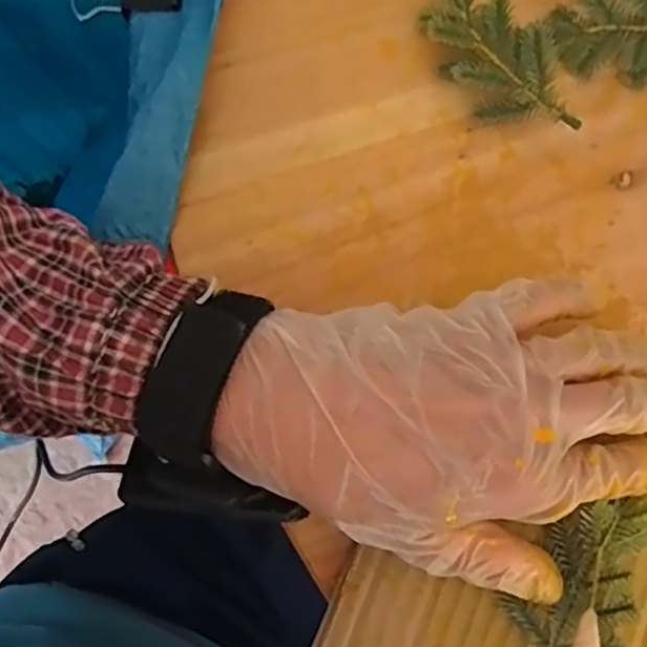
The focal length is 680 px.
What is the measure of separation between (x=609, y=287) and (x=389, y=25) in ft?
0.523

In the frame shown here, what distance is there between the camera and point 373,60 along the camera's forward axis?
12.77 inches

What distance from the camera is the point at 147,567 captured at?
0.451 metres

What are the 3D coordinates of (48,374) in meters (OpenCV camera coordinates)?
(-0.086, 0.016, 0.213)

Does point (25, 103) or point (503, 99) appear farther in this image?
point (25, 103)

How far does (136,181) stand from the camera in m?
0.300

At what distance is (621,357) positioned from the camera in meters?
0.242

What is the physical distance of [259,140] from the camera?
1.025ft

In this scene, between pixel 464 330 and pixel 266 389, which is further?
pixel 464 330

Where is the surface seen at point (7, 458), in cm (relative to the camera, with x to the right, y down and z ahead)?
(-48.7, 21.0, 104.6)

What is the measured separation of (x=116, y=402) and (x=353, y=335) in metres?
0.080

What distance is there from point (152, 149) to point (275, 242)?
0.065 meters

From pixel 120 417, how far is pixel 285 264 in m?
0.112

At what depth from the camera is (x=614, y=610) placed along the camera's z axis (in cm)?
24.1

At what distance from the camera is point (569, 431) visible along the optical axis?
227 mm

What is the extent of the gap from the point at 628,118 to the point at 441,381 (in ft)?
0.574

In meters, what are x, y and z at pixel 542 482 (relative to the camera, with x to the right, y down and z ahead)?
(0.072, 0.052, 0.216)

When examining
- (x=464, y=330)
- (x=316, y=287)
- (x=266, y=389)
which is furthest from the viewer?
(x=316, y=287)

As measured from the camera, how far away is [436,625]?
0.252 m

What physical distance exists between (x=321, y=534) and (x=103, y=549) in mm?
253

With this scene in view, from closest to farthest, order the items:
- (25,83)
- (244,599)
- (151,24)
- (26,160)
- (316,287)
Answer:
(316,287)
(151,24)
(244,599)
(25,83)
(26,160)

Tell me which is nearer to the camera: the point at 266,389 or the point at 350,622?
the point at 266,389

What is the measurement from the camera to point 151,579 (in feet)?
1.469
